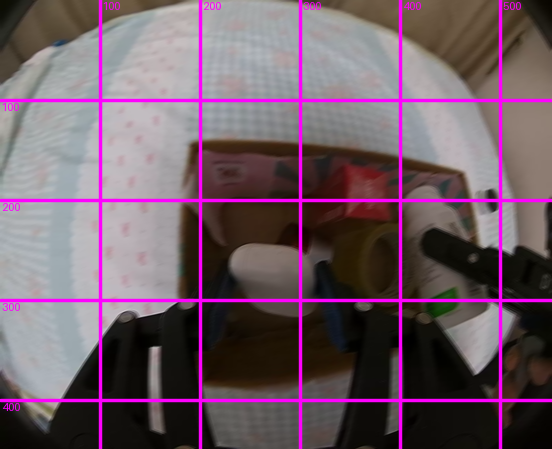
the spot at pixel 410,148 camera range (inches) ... 12.0
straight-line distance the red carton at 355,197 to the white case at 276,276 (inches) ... 3.4
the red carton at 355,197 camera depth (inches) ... 5.8
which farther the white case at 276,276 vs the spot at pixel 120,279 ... spot at pixel 120,279
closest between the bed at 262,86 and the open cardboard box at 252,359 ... open cardboard box
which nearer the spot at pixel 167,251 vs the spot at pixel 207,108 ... spot at pixel 167,251
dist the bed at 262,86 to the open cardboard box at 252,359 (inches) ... 13.2
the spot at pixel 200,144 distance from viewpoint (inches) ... 5.5
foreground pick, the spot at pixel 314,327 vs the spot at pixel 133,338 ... spot at pixel 133,338
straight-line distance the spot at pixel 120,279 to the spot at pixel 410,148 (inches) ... 18.5
